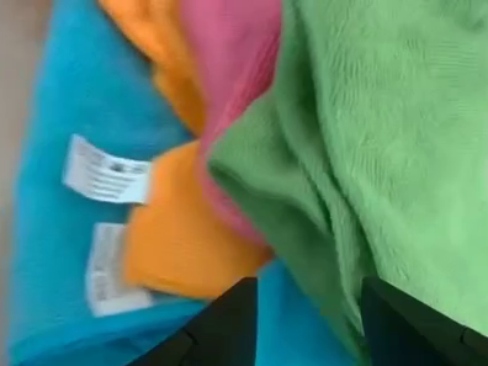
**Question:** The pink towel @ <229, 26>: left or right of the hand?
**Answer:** Left

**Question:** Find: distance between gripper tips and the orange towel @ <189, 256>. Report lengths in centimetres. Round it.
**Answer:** Approximately 7 centimetres

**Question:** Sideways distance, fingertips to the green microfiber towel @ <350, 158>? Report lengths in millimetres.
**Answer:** 13 millimetres to the right

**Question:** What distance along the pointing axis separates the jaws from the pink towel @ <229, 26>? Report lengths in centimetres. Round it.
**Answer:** Approximately 8 centimetres

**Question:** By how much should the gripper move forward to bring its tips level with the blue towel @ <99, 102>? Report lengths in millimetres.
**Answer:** Approximately 73 millimetres

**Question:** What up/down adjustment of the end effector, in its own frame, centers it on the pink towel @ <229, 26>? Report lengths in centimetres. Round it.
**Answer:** 7 centimetres up

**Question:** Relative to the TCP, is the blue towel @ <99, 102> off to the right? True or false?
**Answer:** False

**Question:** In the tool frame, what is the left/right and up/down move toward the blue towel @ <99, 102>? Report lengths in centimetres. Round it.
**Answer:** 8 centimetres to the left, 5 centimetres up

